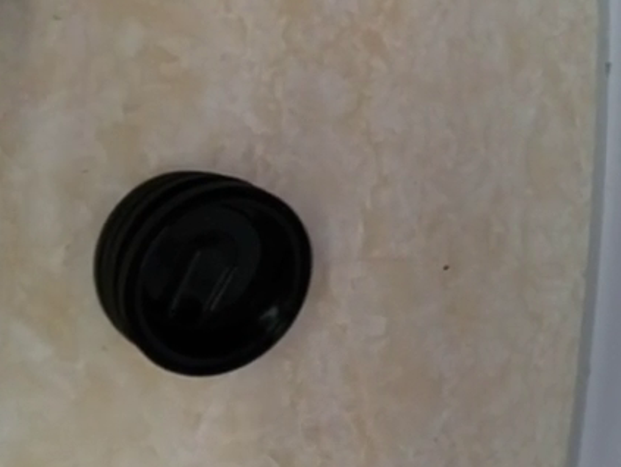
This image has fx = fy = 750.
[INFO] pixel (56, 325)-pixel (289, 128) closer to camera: pixel (56, 325)
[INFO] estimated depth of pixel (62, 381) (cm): 34
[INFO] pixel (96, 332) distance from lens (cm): 35
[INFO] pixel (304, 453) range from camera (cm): 42
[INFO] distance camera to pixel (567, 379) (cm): 55
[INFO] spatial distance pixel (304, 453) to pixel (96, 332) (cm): 15
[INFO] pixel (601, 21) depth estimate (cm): 55
